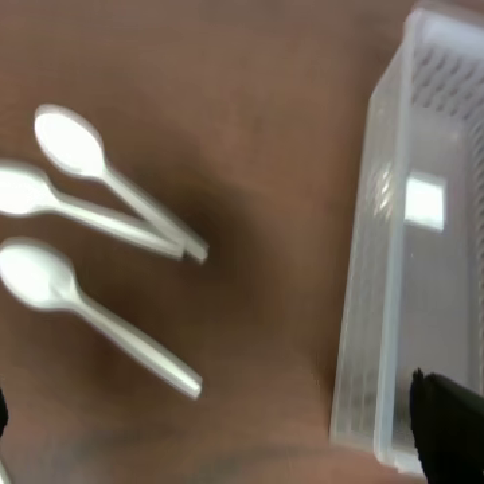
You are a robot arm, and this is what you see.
Question: What's the fingertip-to-target distance if the target is the white basket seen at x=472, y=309 in cm?
Answer: ~33.1 centimetres.

Question: Find: distance between gripper tips and the thin white handle seen at x=132, y=340. (Unit: cm)
Answer: ~20.8 centimetres.

